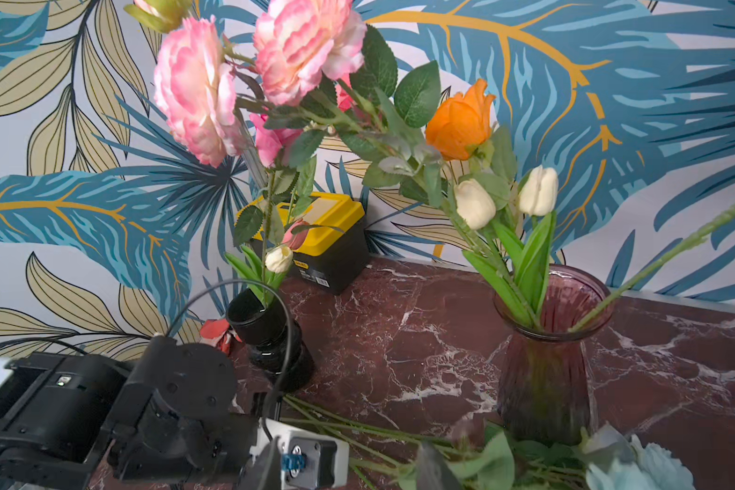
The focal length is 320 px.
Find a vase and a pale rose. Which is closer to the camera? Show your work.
Vase: at (258, 322), depth ~ 49.8 cm
Pale rose: at (308, 36), depth ~ 17.1 cm
Depths: 17.1 < 49.8
Closer: pale rose
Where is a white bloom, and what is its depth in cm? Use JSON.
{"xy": [539, 190], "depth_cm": 29.2}
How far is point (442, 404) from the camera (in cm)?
49.2
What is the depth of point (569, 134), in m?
0.486
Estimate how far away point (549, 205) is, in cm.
29.4
